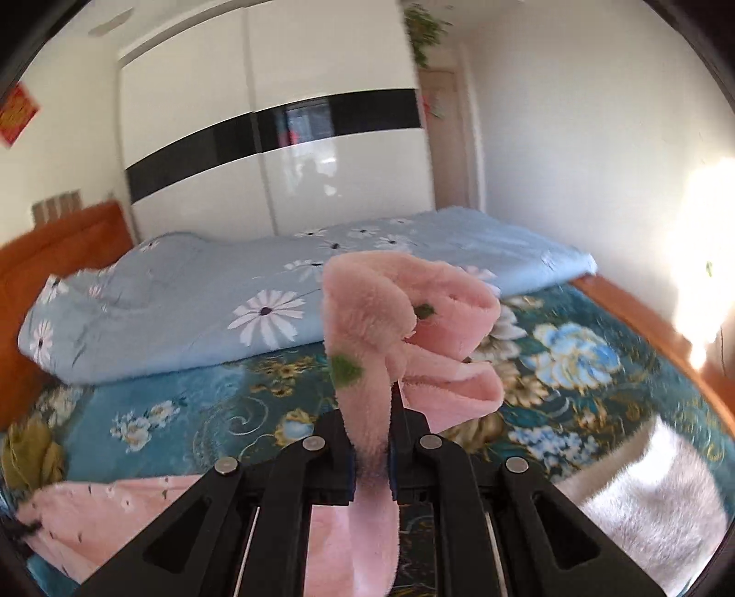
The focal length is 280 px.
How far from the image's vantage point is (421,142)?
5.294 ft

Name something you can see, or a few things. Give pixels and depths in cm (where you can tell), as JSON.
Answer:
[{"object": "folded blue daisy duvet", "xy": [229, 294], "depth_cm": 76.9}, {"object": "white wardrobe", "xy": [275, 137], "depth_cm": 145.9}, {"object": "pink garment", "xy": [367, 312]}]

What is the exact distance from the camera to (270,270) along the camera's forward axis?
88.6 cm

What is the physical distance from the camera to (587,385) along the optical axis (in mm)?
326

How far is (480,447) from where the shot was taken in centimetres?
30.4

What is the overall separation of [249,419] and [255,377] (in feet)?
0.360

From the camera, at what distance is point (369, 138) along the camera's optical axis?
5.134 feet

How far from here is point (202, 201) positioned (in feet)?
5.083

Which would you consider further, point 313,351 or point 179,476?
point 313,351

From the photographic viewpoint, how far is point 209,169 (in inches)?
57.42

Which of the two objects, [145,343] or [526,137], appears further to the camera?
[526,137]

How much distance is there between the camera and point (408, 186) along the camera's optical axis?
1.758m

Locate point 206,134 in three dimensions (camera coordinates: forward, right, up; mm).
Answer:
(1332, -1043, 1180)

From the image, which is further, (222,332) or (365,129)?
(365,129)

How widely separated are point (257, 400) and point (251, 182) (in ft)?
5.255

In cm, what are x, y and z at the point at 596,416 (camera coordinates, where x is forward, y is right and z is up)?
(27.8, 32.5, -14.3)

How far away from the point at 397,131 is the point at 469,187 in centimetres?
203.0

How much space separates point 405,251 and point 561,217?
80.87 inches
